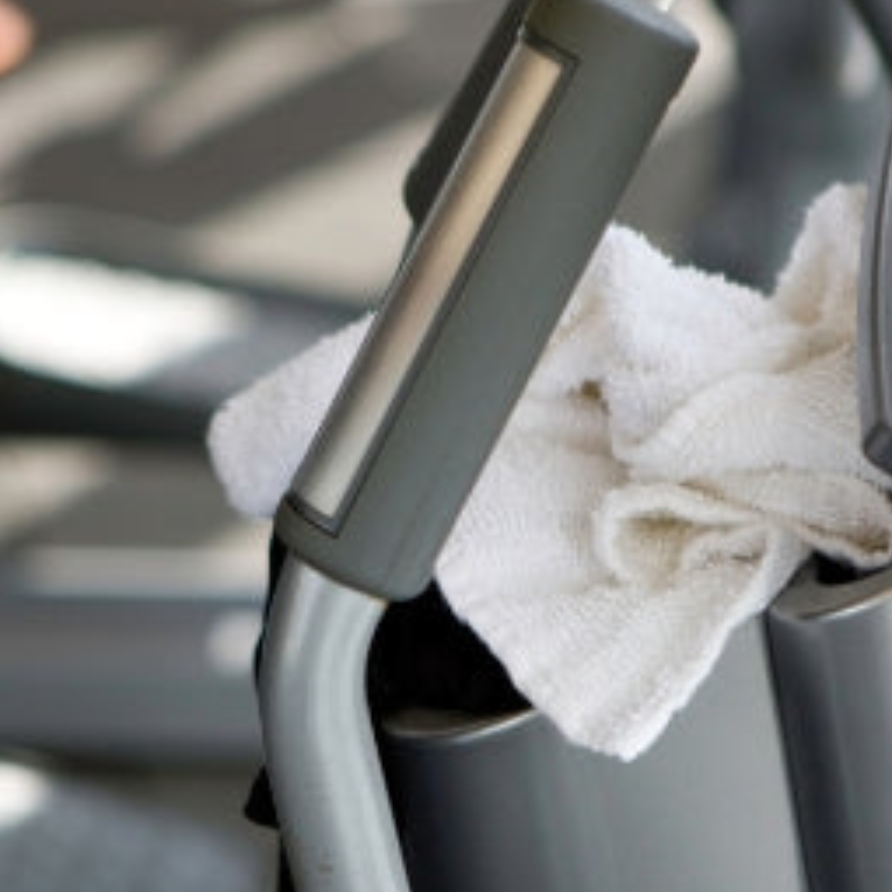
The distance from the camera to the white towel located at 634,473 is 1.53 meters.
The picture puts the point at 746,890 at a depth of 1.54 meters.
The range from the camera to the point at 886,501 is 1.49 meters.
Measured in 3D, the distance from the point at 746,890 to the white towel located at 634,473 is 0.15 meters.
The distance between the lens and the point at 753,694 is 1.52 meters.
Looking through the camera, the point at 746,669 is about 1.52 meters away.
